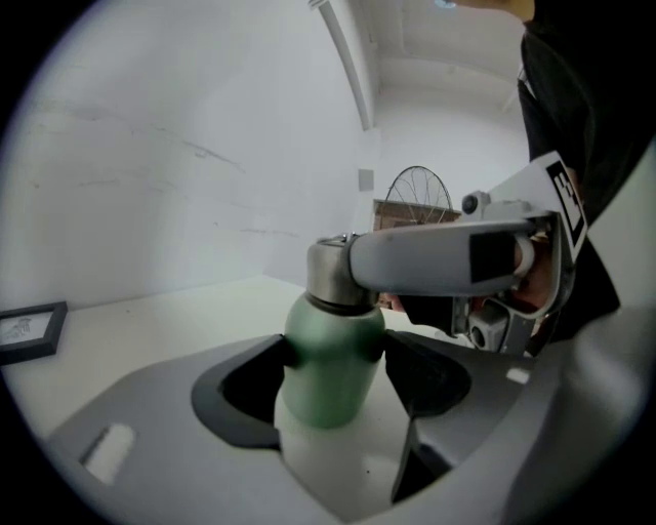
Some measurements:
1. How far away does pixel (247, 204) sit from the point where this was shot?
Pixel (247, 204) sits about 35 centimetres away.
2. How far away does pixel (258, 263) sit from the point where this was shot?
Pixel (258, 263) sits about 43 centimetres away.
3. How far away does pixel (334, 307) sit from the point where this was shot?
Pixel (334, 307) sits about 9 centimetres away.
4. How far away does the bottle at (326, 395) sit from the point where this was shot?
The bottle at (326, 395) sits about 9 centimetres away.
5. How far away does pixel (324, 221) sit from the point where this was shot?
Pixel (324, 221) sits about 81 centimetres away.
